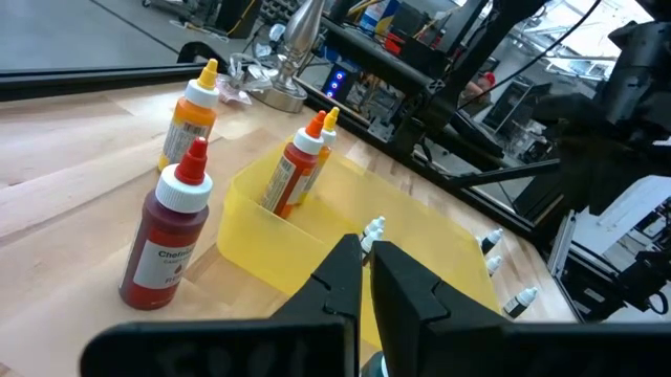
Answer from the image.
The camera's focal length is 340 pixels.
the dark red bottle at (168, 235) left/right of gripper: Left.
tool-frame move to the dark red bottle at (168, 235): Left: 0.107 m, down: 0.033 m and forward: 0.076 m.
